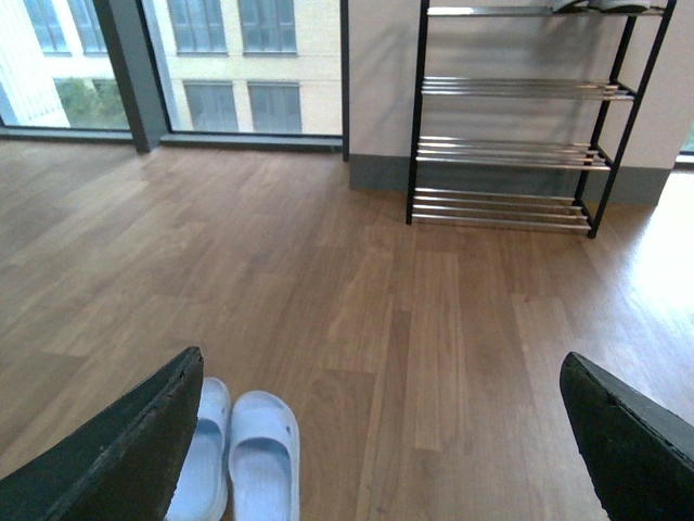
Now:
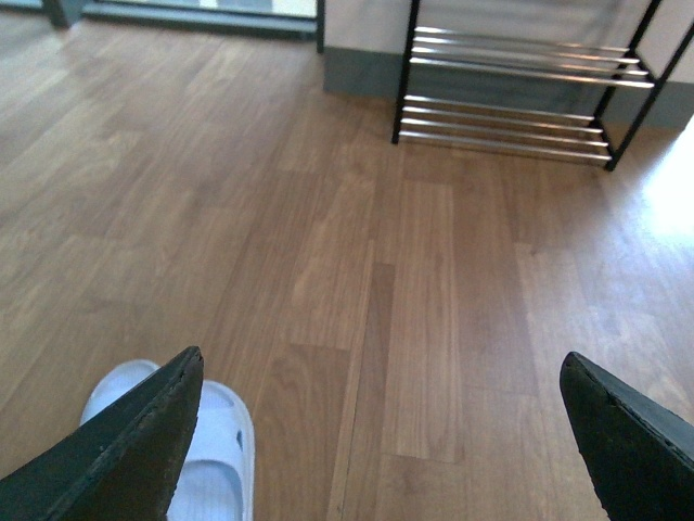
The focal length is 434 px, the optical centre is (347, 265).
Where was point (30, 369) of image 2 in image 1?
hidden
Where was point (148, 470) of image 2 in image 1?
on the gripper
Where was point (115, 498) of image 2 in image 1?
on the gripper
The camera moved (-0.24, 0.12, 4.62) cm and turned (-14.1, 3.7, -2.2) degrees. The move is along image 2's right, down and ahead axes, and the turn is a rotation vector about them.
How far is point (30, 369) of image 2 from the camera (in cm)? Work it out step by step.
Same point in image 1: hidden, so can't triangulate
Estimated depth: about 55.0 cm
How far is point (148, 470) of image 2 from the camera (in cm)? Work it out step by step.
Same point in image 1: it moves with the camera, so can't triangulate
Estimated depth: about 7.5 cm
